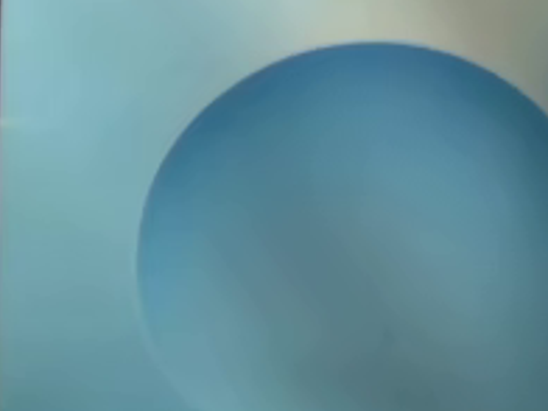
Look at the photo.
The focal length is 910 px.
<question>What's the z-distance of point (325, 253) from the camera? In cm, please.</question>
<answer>8.3 centimeters</answer>
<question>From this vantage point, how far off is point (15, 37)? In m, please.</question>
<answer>0.079 meters</answer>
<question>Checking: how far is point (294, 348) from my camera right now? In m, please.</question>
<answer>0.086 meters</answer>
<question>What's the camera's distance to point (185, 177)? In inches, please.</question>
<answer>3.2 inches</answer>
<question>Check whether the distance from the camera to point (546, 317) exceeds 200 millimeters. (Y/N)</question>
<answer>N</answer>
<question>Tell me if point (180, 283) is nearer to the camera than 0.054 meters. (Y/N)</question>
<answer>N</answer>
